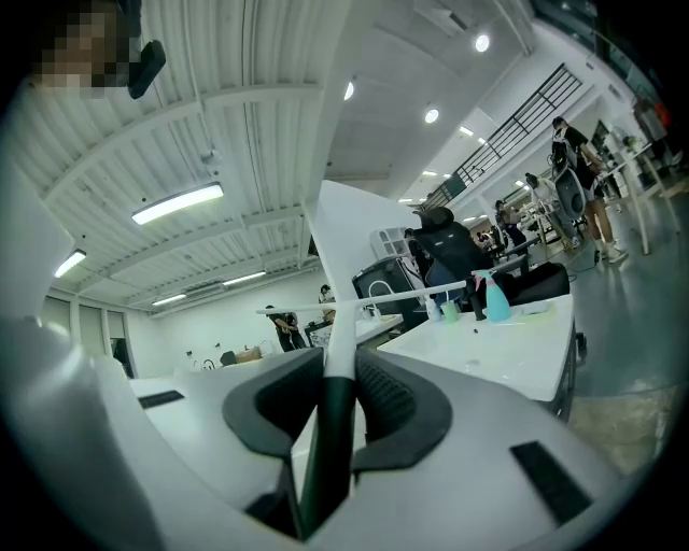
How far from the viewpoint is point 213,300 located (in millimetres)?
4213

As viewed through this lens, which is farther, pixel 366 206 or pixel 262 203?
pixel 366 206

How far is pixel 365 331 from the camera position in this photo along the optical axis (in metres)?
1.157

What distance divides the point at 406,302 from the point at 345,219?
231.4cm

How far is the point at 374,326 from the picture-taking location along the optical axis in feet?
3.980

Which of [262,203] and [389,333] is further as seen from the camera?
[262,203]

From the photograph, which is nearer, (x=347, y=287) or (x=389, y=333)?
(x=389, y=333)

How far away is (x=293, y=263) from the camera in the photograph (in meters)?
4.716

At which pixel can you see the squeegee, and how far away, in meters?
(336, 334), 0.115 meters

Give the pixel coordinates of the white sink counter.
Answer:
(506, 345)

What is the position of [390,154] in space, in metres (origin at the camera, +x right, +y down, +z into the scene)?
(1.824, -4.558, 5.353)

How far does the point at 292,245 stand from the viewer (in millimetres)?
4079

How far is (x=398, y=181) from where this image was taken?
6.251 m

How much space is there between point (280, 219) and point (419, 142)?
5.981 meters

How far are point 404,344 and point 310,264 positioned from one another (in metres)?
4.446

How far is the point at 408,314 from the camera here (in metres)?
1.627

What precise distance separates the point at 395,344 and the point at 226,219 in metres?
2.876

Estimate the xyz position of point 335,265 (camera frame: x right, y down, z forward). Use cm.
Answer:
(-9.9, -9.2, 209.2)

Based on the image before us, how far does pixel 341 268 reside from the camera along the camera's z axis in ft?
6.899
